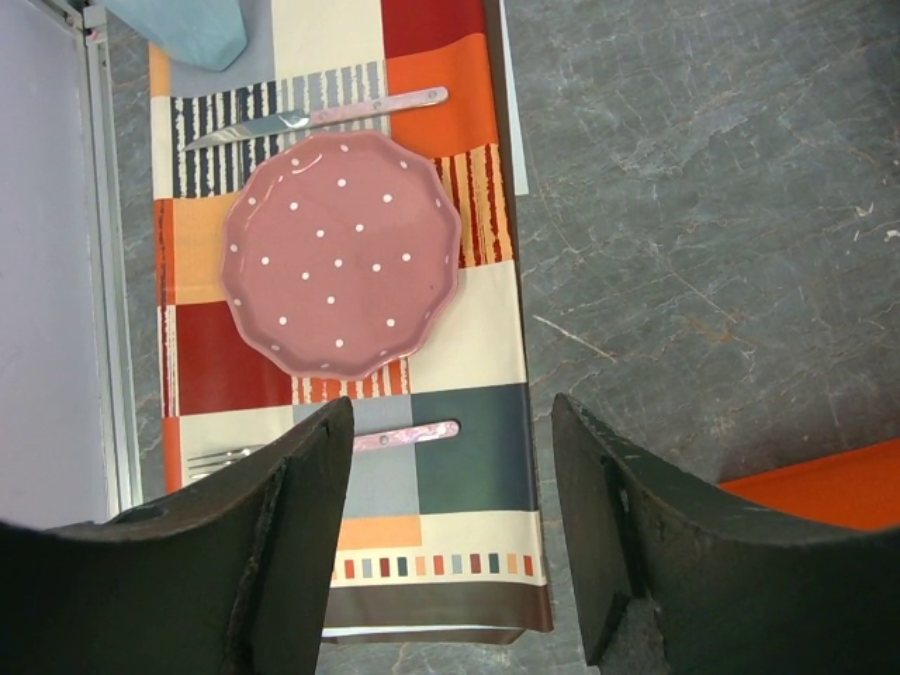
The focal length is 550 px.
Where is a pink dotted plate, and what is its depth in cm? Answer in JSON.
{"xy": [342, 228], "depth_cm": 43.8}
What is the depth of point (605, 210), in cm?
41.7
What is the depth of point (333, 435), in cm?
12.4
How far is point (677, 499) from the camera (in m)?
0.081
